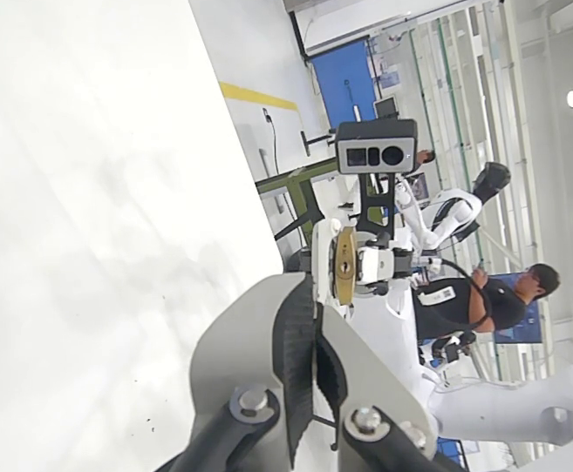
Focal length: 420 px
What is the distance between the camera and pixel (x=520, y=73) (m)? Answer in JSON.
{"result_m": 4.94}

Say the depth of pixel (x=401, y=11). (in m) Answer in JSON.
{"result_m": 4.55}

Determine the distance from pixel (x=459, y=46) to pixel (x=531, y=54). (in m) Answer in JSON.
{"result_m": 0.86}

